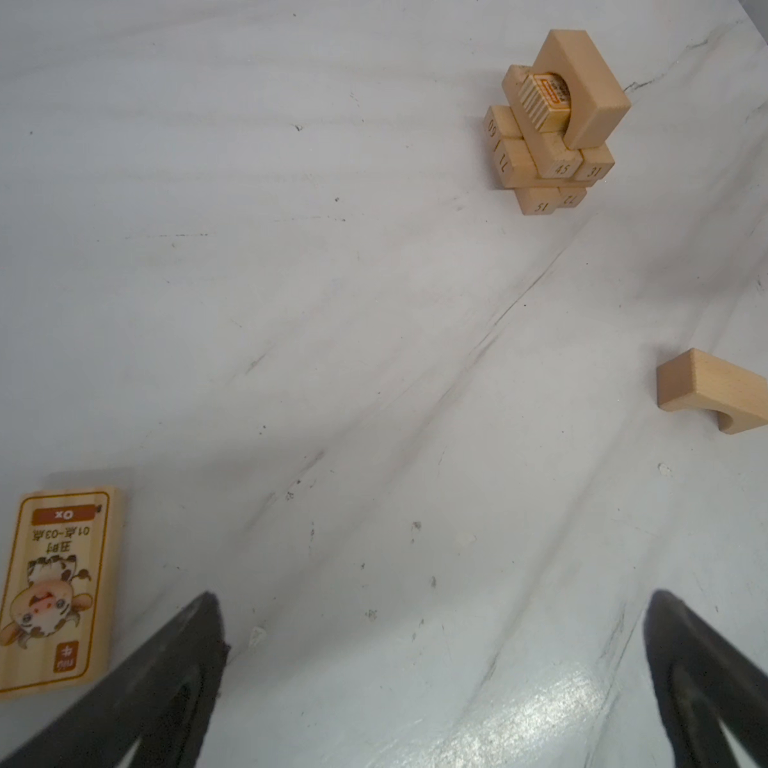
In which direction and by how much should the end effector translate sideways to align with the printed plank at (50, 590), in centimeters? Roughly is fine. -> 13 left
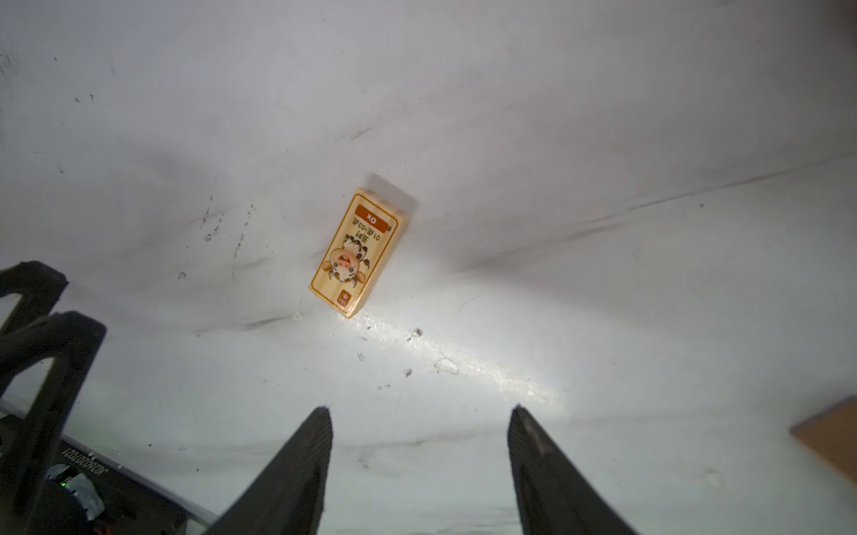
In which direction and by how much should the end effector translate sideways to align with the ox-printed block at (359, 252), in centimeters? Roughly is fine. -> 3 left
